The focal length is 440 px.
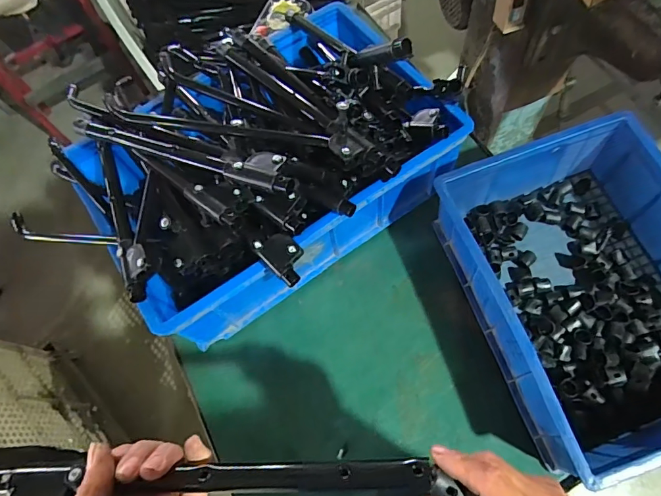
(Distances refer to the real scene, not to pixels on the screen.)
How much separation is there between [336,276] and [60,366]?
3.785 feet

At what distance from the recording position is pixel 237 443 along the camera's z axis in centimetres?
62.0

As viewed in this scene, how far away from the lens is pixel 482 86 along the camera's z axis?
111.2 cm

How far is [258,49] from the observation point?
624 mm

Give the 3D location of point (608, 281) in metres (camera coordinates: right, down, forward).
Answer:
(0.421, 0.050, 0.625)

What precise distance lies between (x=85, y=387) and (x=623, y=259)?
1.53 metres

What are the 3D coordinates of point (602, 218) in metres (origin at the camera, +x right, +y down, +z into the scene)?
(0.446, -0.049, 0.674)

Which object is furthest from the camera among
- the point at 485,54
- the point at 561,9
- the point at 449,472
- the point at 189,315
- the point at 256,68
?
the point at 485,54

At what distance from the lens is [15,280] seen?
1.66 m

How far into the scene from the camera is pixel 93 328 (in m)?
1.55

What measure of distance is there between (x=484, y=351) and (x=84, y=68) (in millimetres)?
1795

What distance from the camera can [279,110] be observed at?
2.001 feet

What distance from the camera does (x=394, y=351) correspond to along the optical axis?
2.163ft

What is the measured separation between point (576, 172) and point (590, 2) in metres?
0.28

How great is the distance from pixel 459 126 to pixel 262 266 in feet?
1.16

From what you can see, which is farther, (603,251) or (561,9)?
(561,9)

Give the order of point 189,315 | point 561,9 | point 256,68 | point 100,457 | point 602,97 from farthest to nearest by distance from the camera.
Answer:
point 602,97 > point 561,9 > point 256,68 > point 189,315 > point 100,457

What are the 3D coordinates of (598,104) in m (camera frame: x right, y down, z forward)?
(1.118, -0.597, 1.713)

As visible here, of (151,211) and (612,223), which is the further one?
(612,223)

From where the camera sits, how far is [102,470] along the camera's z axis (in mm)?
309

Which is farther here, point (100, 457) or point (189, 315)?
point (189, 315)

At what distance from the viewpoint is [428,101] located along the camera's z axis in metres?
0.67

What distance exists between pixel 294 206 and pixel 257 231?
0.251 feet
